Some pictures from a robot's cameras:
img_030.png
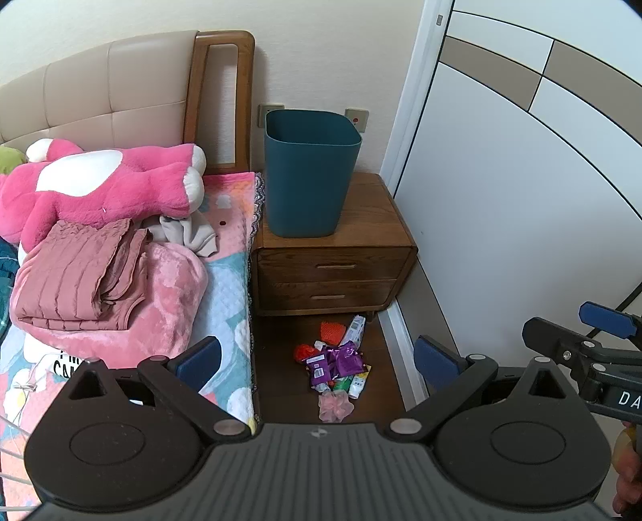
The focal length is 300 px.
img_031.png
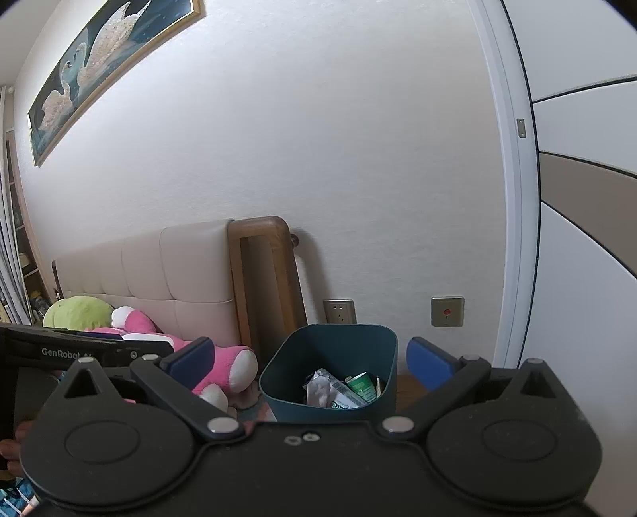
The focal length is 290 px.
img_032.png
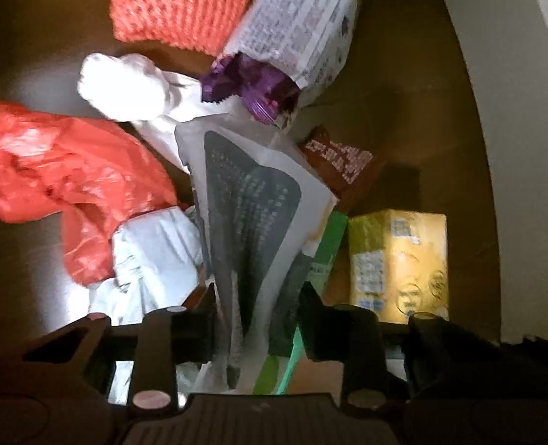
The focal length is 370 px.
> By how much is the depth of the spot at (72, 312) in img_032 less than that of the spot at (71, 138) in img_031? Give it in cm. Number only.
75.7
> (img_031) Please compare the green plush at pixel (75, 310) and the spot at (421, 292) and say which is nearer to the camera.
spot at (421, 292)
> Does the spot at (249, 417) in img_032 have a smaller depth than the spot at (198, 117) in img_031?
Yes
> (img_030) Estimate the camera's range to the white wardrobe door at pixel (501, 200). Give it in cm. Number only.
63.3
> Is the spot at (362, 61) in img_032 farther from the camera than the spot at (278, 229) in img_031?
No
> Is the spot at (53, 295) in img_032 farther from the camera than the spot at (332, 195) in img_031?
No
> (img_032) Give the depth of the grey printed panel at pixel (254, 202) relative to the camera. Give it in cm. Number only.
12.0
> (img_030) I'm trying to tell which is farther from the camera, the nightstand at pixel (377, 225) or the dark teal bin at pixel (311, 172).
nightstand
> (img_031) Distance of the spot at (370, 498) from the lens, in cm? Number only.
3.7
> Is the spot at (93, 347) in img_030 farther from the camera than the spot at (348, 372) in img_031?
No
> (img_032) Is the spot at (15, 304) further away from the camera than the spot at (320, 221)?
Yes
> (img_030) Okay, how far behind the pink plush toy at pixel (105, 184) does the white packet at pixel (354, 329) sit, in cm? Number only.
61.4
